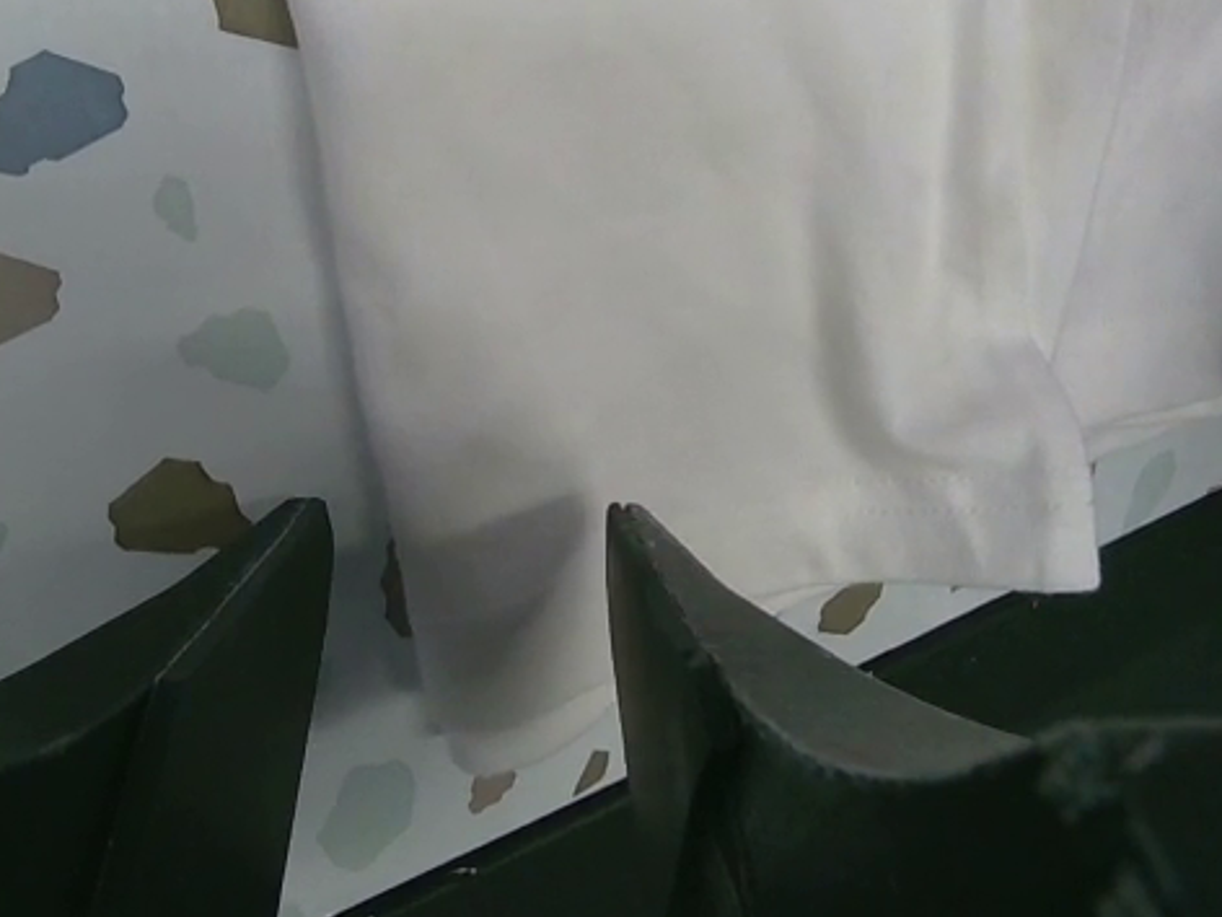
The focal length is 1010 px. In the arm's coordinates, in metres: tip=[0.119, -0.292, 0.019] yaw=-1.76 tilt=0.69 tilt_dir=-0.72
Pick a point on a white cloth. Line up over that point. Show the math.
White cloth: pixel (723, 45)
Where the gripper would land: (438, 496)
Error right in the picture ~ 0.048 m
Error up in the picture ~ 0.069 m
Picture right, in the arm's axes = (cos(yaw), sin(yaw)) = (cos(-1.76), sin(-1.76)) = (-0.188, -0.982)
Picture up, in the arm's axes = (-sin(yaw), cos(yaw)) = (0.982, -0.188)
Move = error right * picture right + error up * picture up = 0.048 * (-0.188, -0.982) + 0.069 * (0.982, -0.188) = (0.059, -0.060) m
Target = tip + move = (0.119, -0.292) + (0.059, -0.060) = (0.178, -0.352) m
Length of the move = sqrt(0.059**2 + (-0.060)**2) = 0.084 m
Lined up before the move (within 0.02 m)? 0.084 >= 0.02, so no
